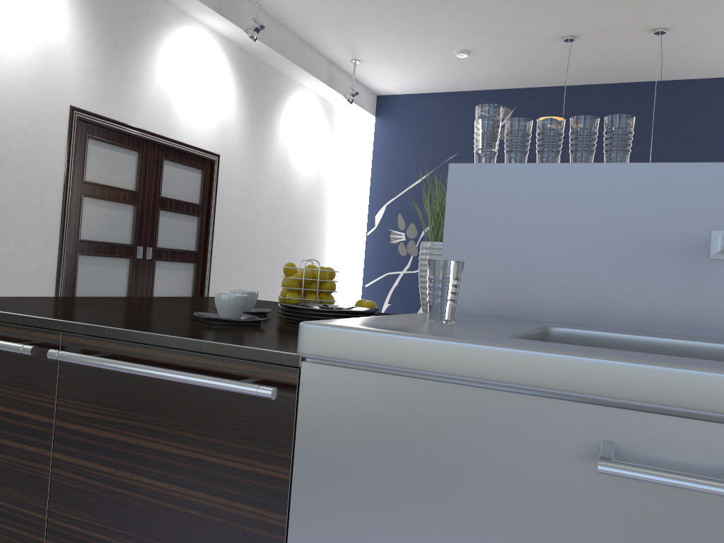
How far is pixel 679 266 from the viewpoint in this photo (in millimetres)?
1417

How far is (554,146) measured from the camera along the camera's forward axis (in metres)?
1.56

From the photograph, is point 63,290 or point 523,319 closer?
point 523,319

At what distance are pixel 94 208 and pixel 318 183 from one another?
11.7 feet

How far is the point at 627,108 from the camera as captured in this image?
7409 mm

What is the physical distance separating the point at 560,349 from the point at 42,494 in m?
1.04

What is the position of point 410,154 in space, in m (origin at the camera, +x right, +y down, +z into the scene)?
(0.66, -1.59, 8.53)

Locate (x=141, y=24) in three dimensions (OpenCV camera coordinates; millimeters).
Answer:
(-1818, -2033, 5159)

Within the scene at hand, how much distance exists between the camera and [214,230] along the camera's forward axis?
20.4 feet

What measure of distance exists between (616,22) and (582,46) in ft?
2.09

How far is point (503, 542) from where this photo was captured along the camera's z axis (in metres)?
0.87

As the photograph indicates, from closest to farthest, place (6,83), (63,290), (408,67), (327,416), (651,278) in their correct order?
(327,416), (651,278), (6,83), (63,290), (408,67)

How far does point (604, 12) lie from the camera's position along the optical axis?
5.61 meters

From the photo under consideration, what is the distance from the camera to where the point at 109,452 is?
1173 millimetres

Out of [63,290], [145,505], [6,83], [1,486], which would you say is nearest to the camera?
[145,505]

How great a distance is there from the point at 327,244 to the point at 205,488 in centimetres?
735

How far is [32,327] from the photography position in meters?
1.28

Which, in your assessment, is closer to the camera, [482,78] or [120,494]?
[120,494]

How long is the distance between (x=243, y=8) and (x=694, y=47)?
4.44 meters

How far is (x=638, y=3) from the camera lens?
17.7 ft

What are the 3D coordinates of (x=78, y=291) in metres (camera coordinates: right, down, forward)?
(-2.18, 0.15, 4.82)

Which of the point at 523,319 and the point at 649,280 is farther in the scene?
the point at 523,319

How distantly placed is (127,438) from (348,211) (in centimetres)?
781
